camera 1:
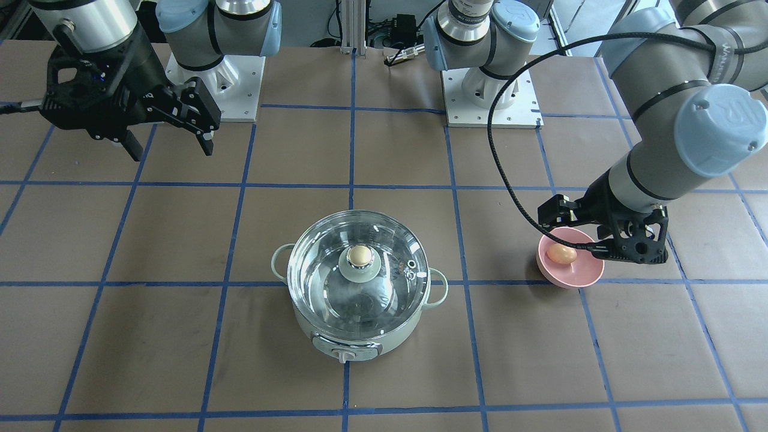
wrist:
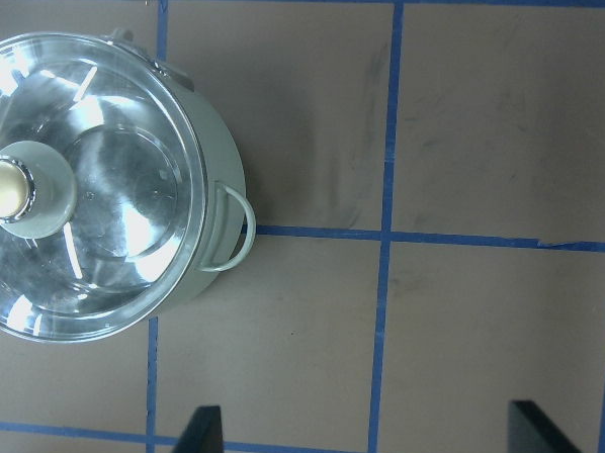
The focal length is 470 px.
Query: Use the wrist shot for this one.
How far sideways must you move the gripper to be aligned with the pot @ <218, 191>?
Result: Left 9.6 cm
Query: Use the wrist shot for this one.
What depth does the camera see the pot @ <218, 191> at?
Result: About 36.0 cm
